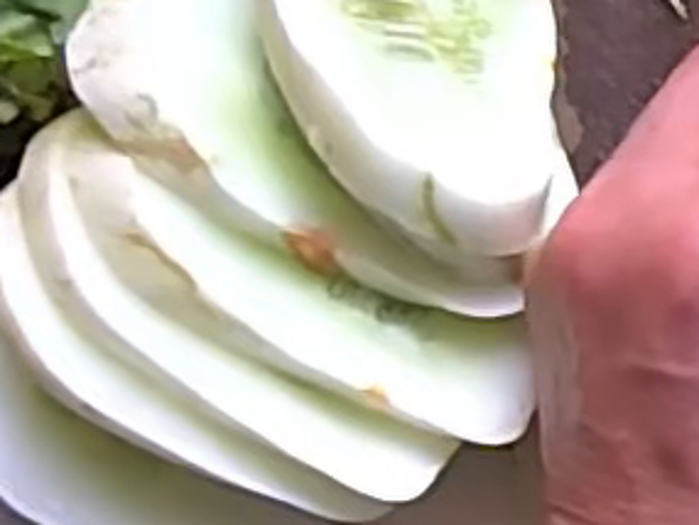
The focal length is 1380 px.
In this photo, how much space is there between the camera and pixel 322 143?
27.0cm

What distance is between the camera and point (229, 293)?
281 mm

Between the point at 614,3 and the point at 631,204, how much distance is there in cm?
9.2

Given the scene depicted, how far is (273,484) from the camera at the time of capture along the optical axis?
280 millimetres

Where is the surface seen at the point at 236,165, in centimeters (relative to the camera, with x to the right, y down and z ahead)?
(-2.2, -2.0, 28.8)

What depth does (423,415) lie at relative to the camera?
0.908ft

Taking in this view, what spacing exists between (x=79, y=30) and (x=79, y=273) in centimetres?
5.2

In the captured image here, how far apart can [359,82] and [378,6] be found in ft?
0.073

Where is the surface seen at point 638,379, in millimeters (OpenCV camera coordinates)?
(49, 20, 232)

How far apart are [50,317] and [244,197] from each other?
45mm

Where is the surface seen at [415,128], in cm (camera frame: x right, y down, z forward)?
(1.3, -2.6, 27.2)

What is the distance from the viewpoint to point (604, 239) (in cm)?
23.4

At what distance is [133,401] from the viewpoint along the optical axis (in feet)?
0.931

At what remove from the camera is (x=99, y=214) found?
29.2 centimetres

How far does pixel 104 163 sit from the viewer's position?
0.296 meters

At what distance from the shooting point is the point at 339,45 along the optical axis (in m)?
0.277

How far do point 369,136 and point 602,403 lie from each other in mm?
69
